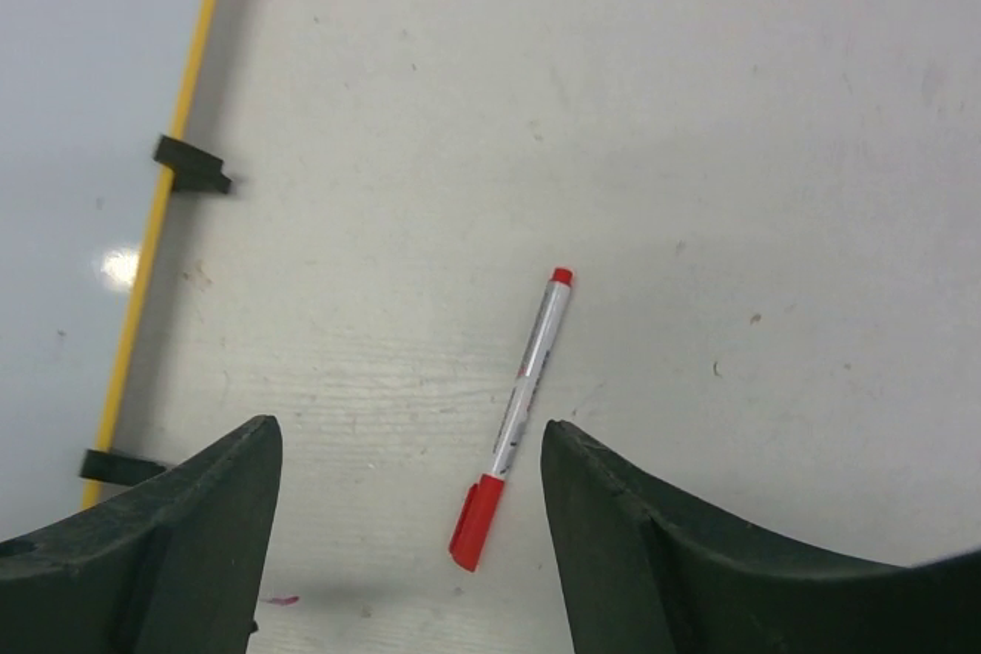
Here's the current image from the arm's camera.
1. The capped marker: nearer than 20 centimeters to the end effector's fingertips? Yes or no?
Yes.
